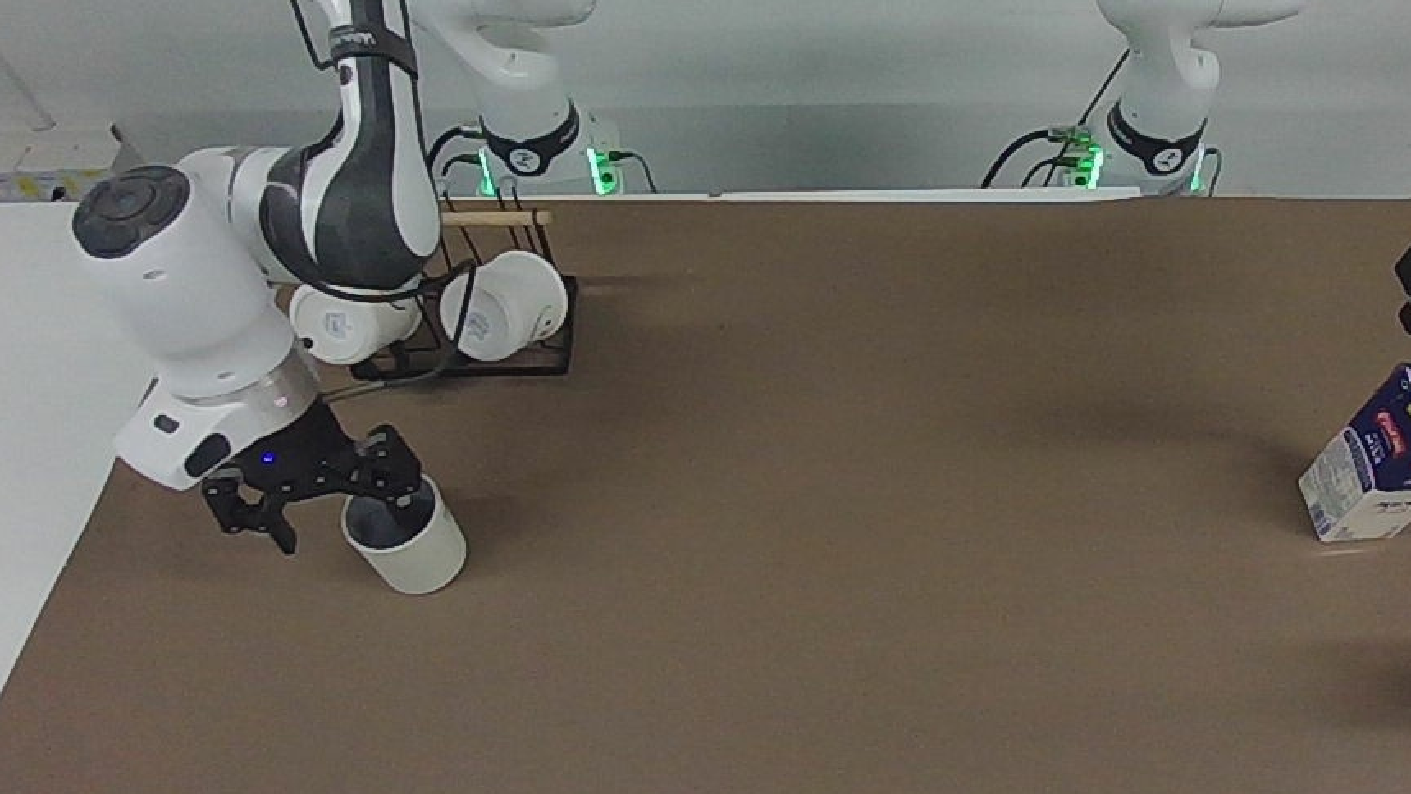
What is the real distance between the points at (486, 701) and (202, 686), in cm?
24.8
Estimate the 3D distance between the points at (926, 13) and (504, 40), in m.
0.820
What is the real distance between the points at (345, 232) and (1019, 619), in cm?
63.8
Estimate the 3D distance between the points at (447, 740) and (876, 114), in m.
1.408
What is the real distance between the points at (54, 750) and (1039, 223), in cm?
109.9
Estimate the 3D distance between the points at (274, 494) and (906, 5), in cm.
133.4
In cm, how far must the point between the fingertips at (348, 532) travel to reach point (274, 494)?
9.1
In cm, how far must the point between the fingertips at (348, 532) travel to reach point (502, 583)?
14.5
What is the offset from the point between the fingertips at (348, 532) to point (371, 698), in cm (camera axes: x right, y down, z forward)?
1.0, 14.7, 2.1
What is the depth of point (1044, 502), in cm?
100.1
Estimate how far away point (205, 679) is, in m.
0.880
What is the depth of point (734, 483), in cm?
100.6
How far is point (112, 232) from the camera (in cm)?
58.9
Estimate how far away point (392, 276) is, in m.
0.701
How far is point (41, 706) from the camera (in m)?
0.861
